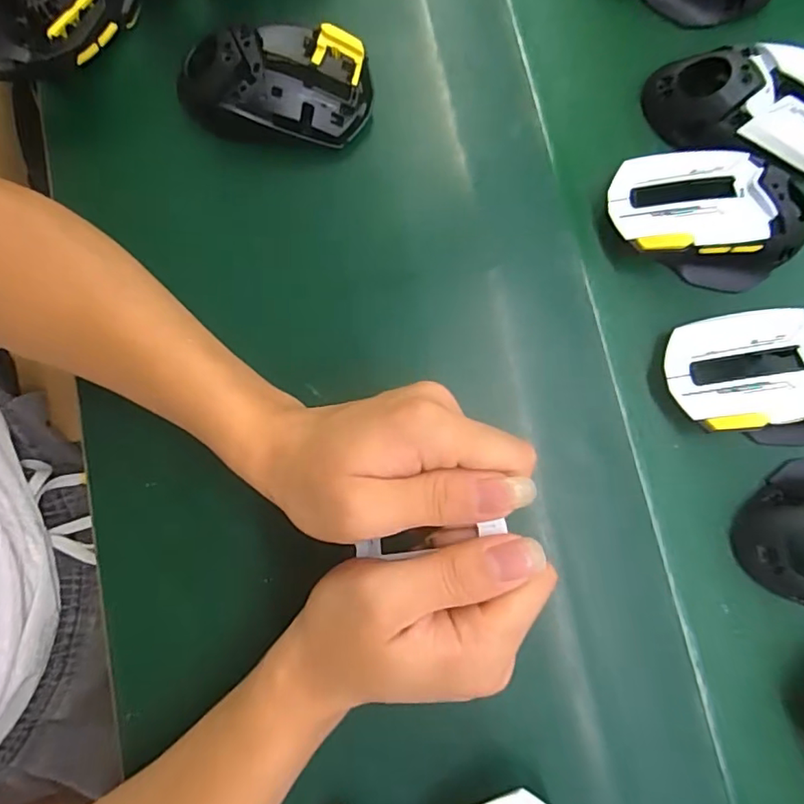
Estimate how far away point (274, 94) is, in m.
0.308
